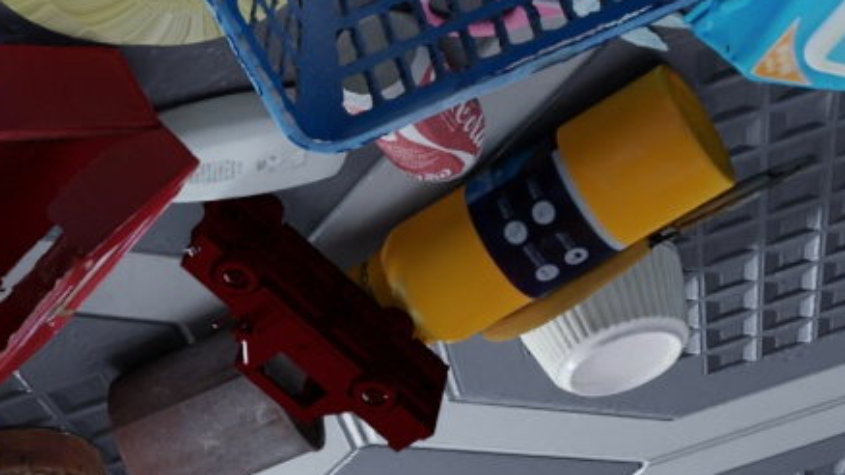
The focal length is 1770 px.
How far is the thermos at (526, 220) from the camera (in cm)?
98.7
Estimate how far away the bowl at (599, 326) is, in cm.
111.9
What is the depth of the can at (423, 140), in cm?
87.2
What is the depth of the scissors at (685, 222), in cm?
99.5
